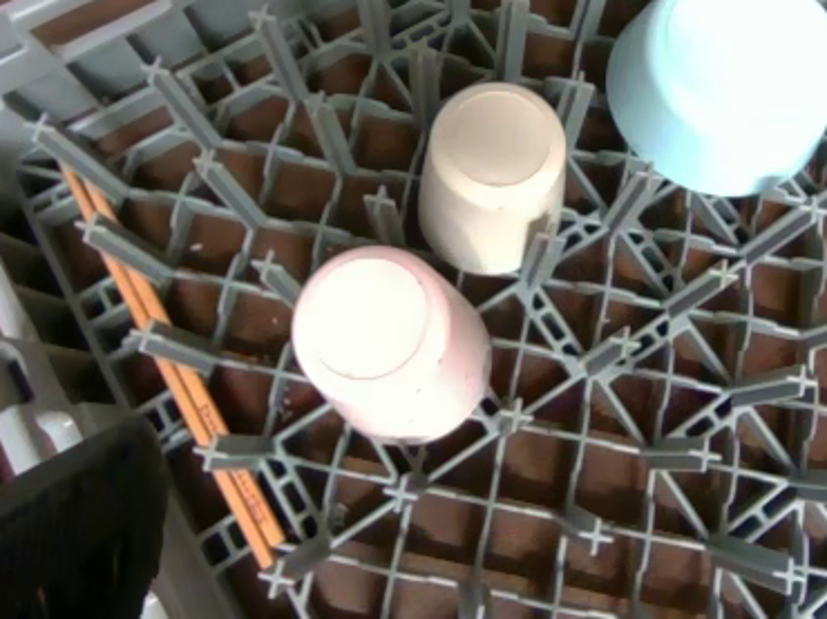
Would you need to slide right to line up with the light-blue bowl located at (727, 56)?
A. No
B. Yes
B
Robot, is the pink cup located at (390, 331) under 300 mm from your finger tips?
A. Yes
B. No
A
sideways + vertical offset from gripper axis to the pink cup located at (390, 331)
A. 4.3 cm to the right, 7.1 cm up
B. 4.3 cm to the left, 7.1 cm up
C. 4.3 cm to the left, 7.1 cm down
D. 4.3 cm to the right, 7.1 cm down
C
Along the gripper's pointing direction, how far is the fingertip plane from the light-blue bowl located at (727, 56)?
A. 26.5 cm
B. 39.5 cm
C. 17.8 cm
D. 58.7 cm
A
